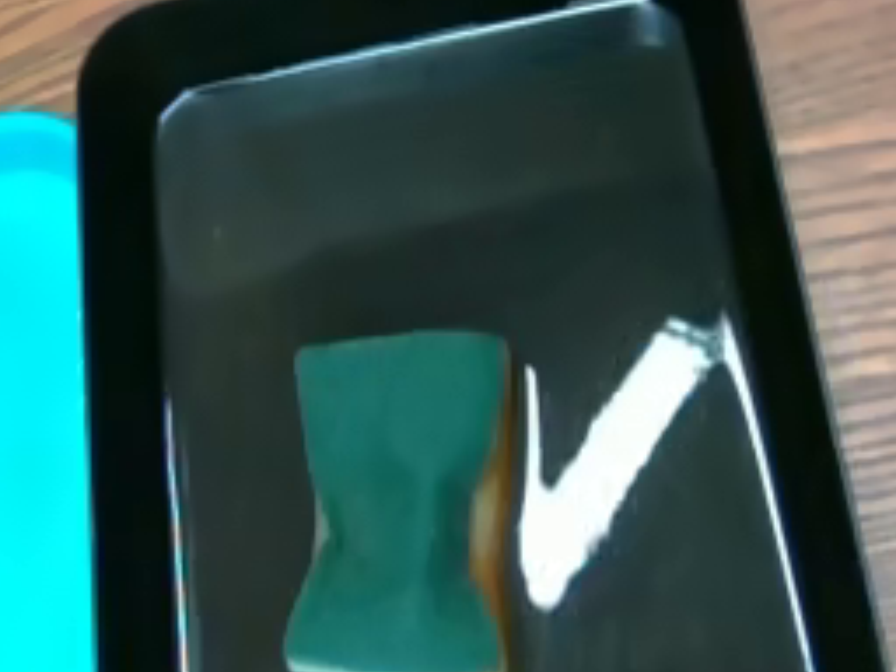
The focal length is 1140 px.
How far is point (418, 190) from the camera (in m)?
0.34
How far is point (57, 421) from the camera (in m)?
0.36
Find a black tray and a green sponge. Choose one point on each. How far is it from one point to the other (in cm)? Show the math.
Black tray: pixel (428, 131), depth ≈ 34.7 cm
Green sponge: pixel (407, 393), depth ≈ 30.1 cm
Gap across the image ≈ 8.1 cm
Depth gap = 34.7 − 30.1 = 4.6 cm
Straight-line distance = √(gap across the image² + depth gap²) = √(8.1² + 4.6²) = 9.3 cm
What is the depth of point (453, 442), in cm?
29.7
